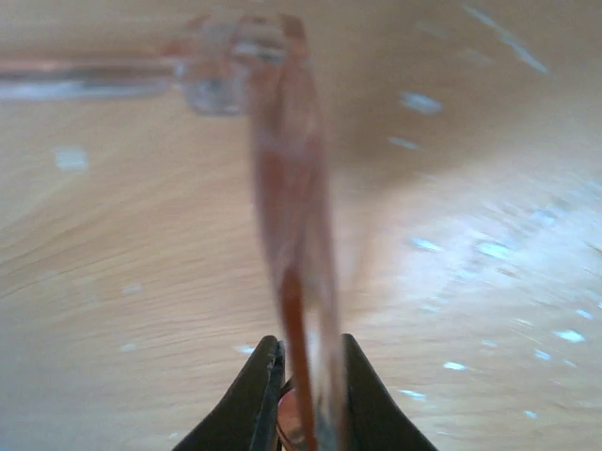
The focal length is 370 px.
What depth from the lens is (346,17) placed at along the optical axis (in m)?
0.10

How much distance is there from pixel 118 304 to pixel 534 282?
204 millimetres

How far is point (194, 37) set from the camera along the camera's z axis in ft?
0.40

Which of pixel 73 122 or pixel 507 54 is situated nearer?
pixel 507 54

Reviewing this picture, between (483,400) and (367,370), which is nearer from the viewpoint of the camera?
(367,370)

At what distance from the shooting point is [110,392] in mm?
263

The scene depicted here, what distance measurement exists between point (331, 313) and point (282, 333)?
3.0 centimetres

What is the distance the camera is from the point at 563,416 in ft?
0.45

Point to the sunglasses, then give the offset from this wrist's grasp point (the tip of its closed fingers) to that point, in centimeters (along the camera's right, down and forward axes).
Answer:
[299,217], offset (-0.2, -3.5, 4.2)

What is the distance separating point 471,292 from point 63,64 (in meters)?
0.18

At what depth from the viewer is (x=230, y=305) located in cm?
17.5

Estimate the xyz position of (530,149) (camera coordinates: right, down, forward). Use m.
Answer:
(0.064, -0.021, 0.101)

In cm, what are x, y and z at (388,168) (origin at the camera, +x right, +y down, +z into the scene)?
(2.8, -1.8, 11.8)

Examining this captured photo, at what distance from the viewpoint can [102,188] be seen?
170 millimetres

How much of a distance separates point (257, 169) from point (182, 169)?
0.114 ft

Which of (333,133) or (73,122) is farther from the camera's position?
(73,122)

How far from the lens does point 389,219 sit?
0.412 ft

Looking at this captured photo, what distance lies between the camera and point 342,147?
0.12m
